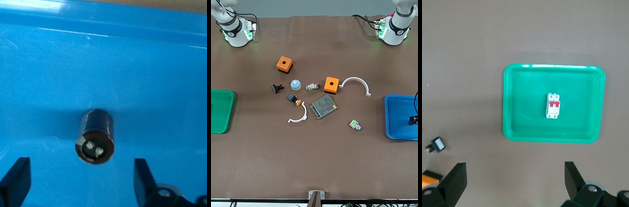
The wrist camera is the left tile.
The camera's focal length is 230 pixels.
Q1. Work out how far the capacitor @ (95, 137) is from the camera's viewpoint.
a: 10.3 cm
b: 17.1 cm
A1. b

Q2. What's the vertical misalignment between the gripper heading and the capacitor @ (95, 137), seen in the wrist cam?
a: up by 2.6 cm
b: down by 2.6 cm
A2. a

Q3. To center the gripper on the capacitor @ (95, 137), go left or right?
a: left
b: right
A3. b

